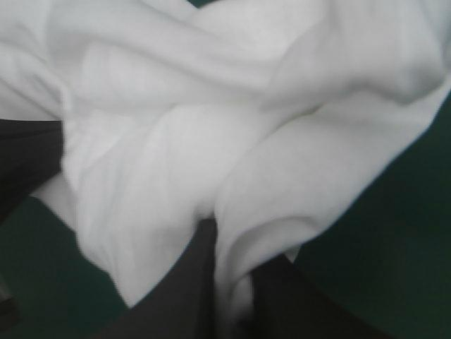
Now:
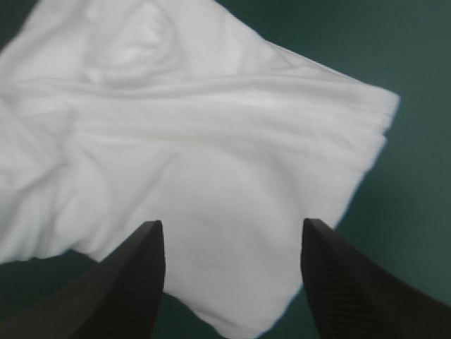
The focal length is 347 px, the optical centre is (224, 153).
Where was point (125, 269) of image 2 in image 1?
on the gripper
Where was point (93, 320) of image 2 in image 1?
on the gripper
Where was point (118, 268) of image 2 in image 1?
on the gripper
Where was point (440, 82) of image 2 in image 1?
out of view
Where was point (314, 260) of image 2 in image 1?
on the gripper
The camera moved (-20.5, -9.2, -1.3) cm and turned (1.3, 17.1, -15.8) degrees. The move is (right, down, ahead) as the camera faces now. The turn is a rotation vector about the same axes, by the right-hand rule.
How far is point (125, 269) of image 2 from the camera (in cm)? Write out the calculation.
In image 1: it moves with the camera, so can't triangulate
Depth ≈ 8.7 cm
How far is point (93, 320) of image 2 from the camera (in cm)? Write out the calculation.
In image 1: it moves with the camera, so can't triangulate
Depth ≈ 6.6 cm
